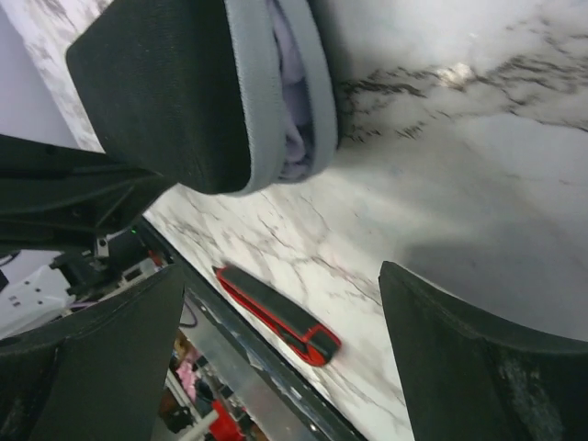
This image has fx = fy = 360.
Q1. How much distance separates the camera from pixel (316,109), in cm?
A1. 11.0 centimetres.

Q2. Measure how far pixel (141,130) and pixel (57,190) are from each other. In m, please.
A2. 0.116 metres

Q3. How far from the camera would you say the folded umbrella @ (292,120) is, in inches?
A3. That's 4.4 inches.

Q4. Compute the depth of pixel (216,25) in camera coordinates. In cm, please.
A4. Depth: 9.0 centimetres.

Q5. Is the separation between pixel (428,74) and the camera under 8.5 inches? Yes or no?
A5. yes

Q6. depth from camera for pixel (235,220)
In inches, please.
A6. 10.8 inches or so.

